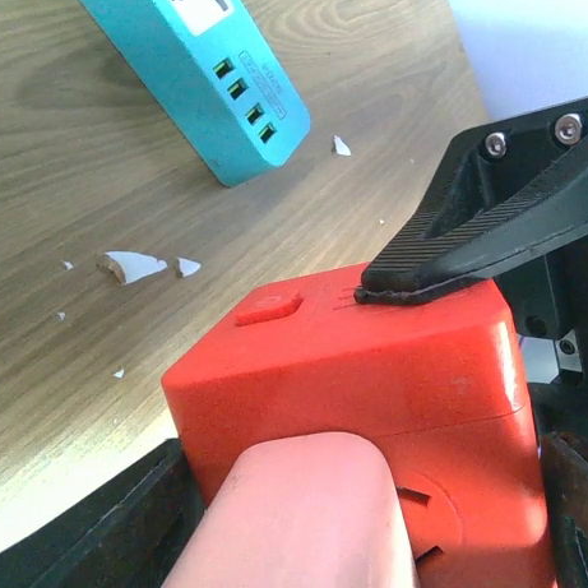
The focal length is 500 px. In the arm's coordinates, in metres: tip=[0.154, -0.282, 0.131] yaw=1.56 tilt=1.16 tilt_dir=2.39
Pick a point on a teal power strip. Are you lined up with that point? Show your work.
Teal power strip: pixel (185, 32)
Where the gripper would land if lowered straight down: (373, 466)
Gap right in the picture: about 0.005 m (measured parallel to the ground, though from here the point appears left of the landing spot)
Gap up in the picture: about 0.157 m
Picture right, in the arm's axes = (cos(yaw), sin(yaw)) = (cos(1.56), sin(1.56)) = (0.011, 1.000)
Picture up, in the arm's axes = (-sin(yaw), cos(yaw)) = (-1.000, 0.011)
Move = gap right * picture right + gap up * picture up = 0.005 * (0.011, 1.000) + 0.157 * (-1.000, 0.011) = (-0.157, 0.007) m
New position = tip + move = (0.154, -0.282) + (-0.157, 0.007) = (-0.003, -0.275) m
Length of the move = sqrt((-0.157)^2 + 0.007^2) = 0.157 m
Lined up (within 0.02 m)? 0.157 >= 0.02, so no
